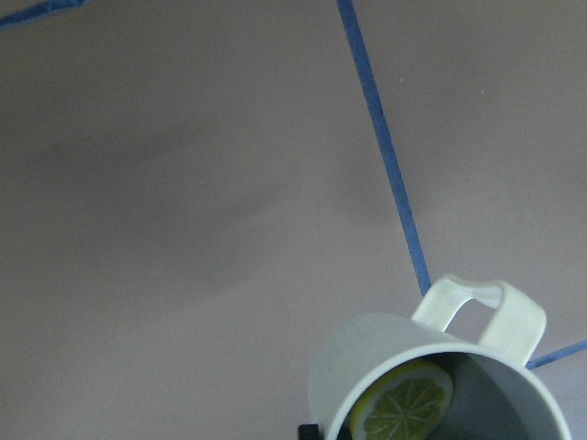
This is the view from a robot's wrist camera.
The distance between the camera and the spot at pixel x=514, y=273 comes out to 357 mm.
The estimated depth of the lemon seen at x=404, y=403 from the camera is 200 mm.
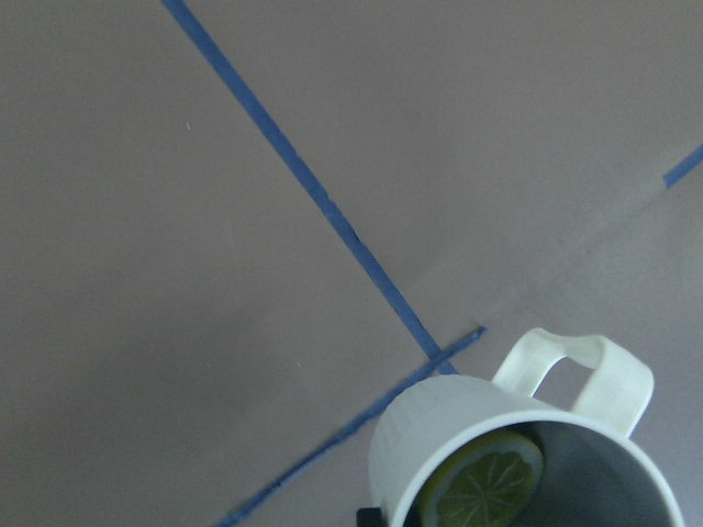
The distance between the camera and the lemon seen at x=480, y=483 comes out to 196 mm.
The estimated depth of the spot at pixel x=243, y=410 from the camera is 324 mm.
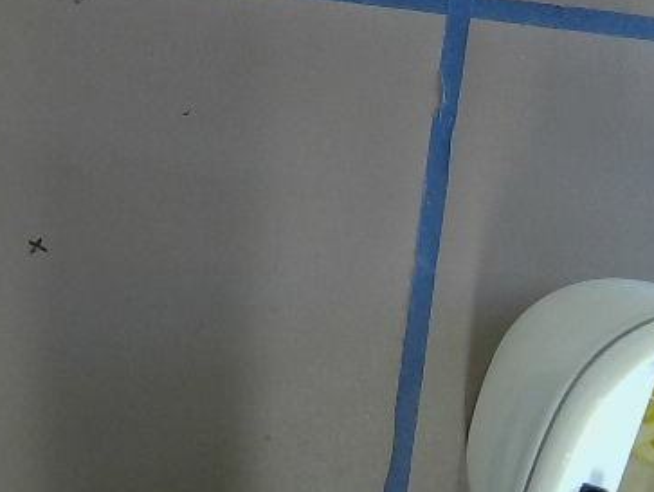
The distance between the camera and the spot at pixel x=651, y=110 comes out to 353 mm.
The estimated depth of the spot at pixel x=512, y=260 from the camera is 360 mm.
